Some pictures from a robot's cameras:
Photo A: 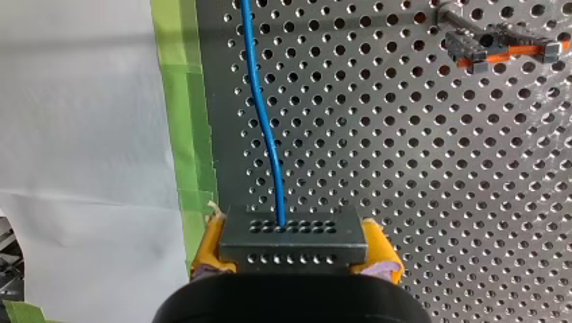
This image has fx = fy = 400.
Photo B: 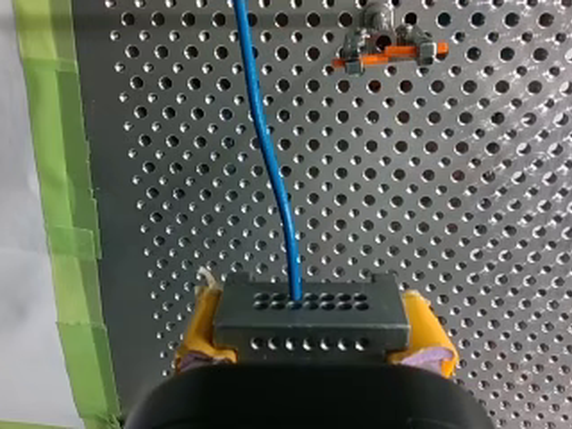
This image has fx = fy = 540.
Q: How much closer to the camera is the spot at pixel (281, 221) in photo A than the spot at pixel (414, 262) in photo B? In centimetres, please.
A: 27.1 cm
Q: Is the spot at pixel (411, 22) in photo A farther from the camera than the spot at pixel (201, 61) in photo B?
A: No
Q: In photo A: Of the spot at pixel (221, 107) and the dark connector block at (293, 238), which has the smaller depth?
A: The dark connector block at (293, 238)
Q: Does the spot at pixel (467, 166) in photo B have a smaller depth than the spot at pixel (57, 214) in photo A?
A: Yes
